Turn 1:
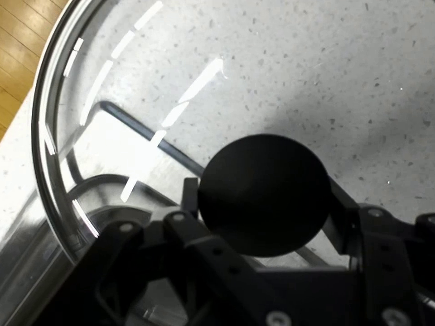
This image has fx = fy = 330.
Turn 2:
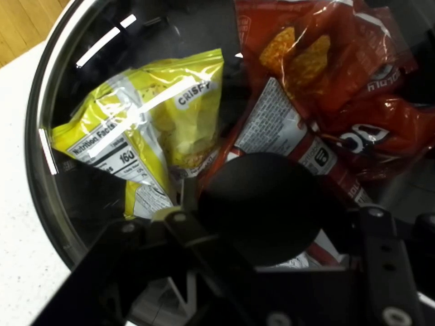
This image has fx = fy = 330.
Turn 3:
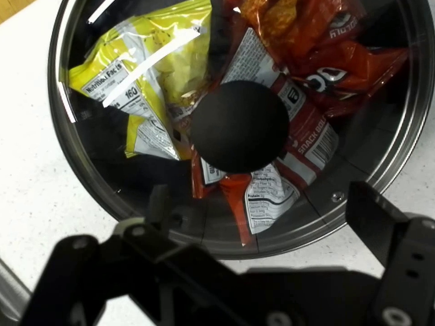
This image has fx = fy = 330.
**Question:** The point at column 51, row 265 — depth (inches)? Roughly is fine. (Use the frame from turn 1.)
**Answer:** The point at column 51, row 265 sits 10 in from the camera.

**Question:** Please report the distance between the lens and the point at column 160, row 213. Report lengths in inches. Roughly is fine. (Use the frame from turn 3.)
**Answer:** In camera coordinates, the point at column 160, row 213 has a depth of 5 in.

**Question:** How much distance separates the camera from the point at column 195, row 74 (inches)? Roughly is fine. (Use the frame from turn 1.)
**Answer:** Along the camera's viewing axis, the point at column 195, row 74 is 8 in out.

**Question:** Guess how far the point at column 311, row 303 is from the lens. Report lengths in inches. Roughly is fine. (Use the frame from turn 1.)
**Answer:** The camera's distance to the point at column 311, row 303 comes out to 3 in.

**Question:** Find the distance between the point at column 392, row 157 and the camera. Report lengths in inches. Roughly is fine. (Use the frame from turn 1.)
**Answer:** Relative to the camera, the point at column 392, row 157 sits at a depth of 8 in.

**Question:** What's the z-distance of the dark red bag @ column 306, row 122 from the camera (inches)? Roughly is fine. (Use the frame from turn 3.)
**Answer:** Looking through the camera, the dark red bag @ column 306, row 122 is about 10 in away.

